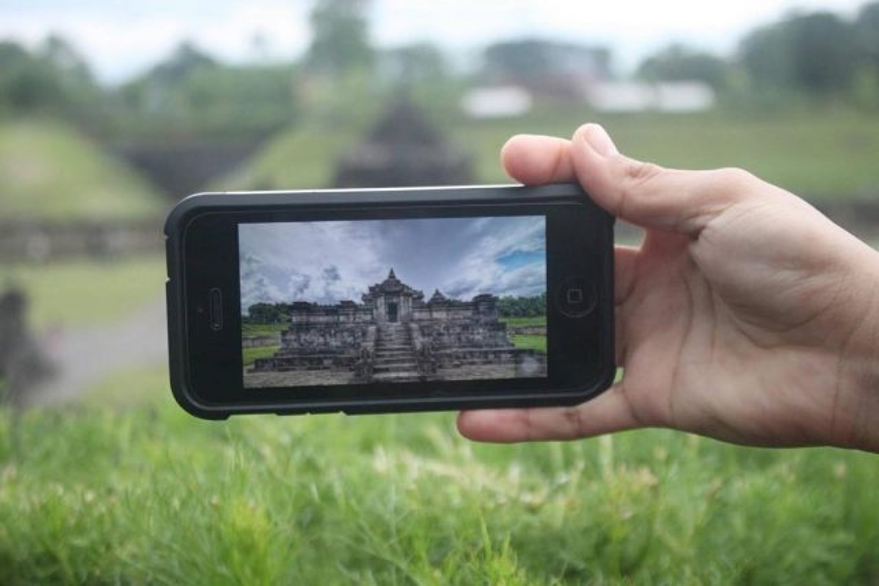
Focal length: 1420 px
Longest visible extent of the smartphone? Tell me briefly.

around 12.8cm

is the smartphone thinner than 4cm across
Return a boolean.

false

will need to grip the black phone case, how wide is it
Tell me briefly.

Probably around 6.3cm.

What would a ruler say the black phone case is, lengthwise? Tell me briefly.

Maybe 12.8cm.

